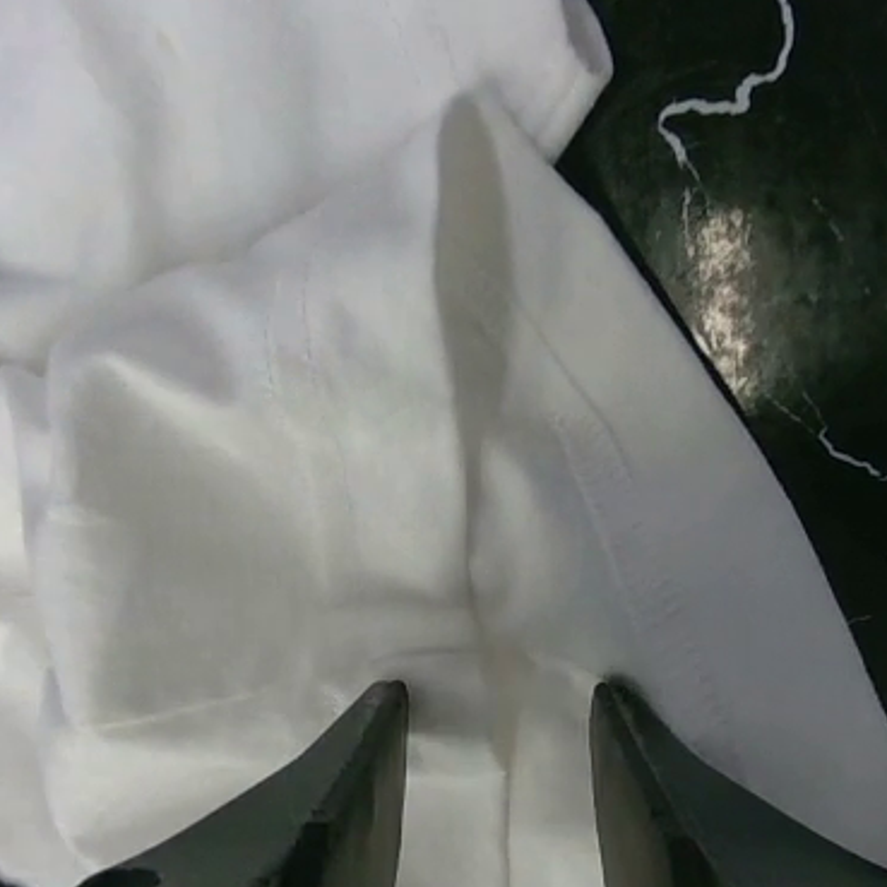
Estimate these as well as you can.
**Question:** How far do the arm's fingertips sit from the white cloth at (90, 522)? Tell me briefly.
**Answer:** Roughly 67 mm.

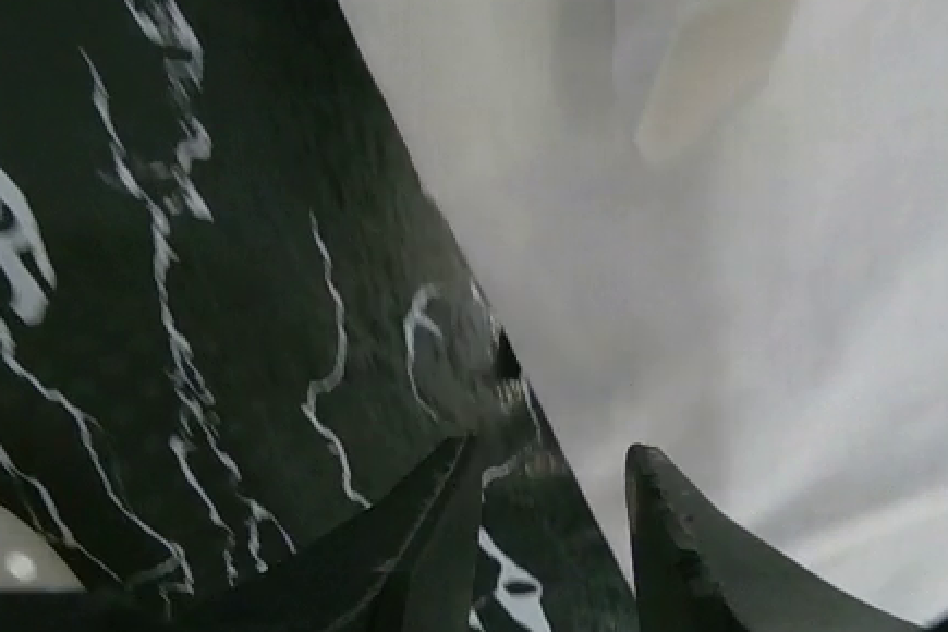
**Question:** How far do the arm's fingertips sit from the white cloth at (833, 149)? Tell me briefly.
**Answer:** Roughly 71 mm.

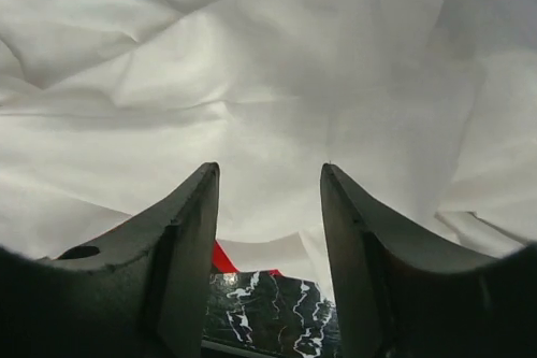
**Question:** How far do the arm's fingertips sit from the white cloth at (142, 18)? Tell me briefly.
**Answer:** Roughly 117 mm.

